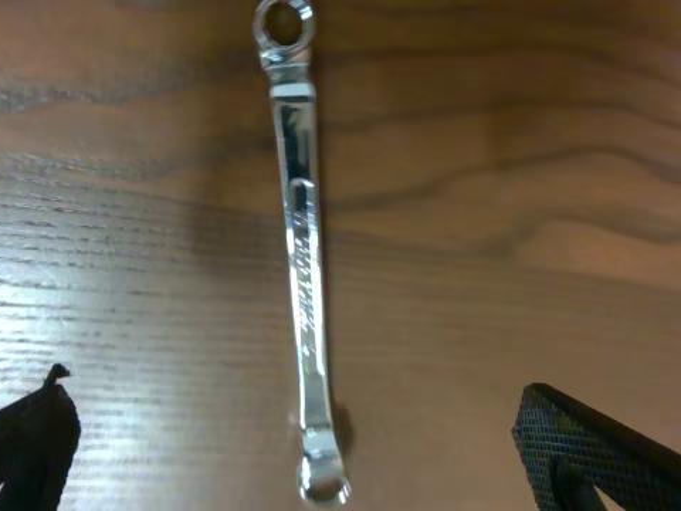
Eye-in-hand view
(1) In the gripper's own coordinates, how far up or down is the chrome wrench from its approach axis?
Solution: Up: 6.7cm
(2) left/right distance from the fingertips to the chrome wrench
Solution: Left: 0.2cm
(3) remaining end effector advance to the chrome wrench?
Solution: About 6.6cm
